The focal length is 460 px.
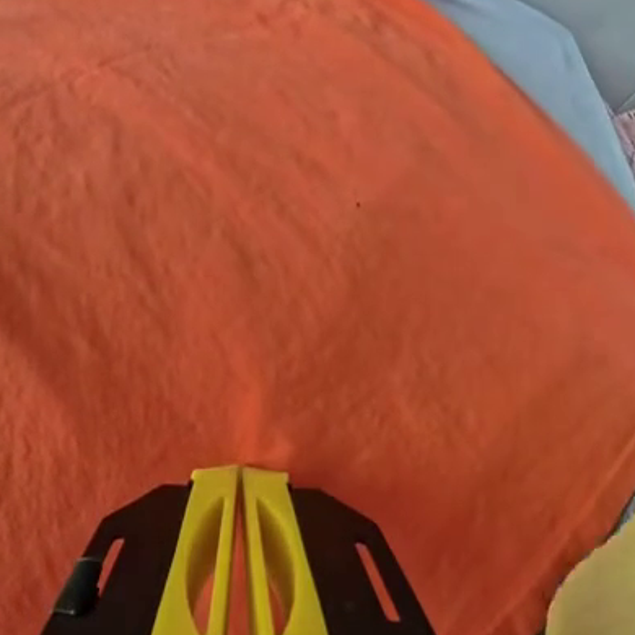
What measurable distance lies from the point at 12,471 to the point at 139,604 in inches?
4.76

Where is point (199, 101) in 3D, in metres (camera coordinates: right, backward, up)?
(-0.067, -0.281, 0.140)

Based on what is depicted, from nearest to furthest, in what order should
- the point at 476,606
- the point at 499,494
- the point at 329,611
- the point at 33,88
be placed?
1. the point at 329,611
2. the point at 476,606
3. the point at 499,494
4. the point at 33,88

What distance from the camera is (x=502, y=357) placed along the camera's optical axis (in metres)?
0.256

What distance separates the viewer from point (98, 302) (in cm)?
19.5

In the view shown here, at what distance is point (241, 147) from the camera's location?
0.882ft

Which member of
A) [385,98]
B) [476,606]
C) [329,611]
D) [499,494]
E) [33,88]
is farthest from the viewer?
[385,98]

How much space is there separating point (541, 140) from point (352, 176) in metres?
0.221

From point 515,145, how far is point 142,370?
0.343 metres

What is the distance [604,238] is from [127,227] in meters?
0.360

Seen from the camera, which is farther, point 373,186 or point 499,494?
point 373,186

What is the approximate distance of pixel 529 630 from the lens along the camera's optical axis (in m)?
0.186

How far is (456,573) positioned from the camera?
0.618 feet

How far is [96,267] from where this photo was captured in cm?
20.3

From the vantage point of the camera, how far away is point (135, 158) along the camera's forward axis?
0.801 ft

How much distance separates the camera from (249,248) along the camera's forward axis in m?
0.234

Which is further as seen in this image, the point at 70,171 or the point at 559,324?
the point at 559,324

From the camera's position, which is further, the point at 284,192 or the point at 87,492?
the point at 284,192

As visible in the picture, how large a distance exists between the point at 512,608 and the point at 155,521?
19.6cm

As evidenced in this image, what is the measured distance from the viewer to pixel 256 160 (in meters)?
0.266

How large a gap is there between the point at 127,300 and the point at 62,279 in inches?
1.31

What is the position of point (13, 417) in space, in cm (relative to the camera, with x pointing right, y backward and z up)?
(-12.2, -15.7, -3.3)

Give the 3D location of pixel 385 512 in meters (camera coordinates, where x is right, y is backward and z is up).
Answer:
(0.032, -0.190, -0.083)
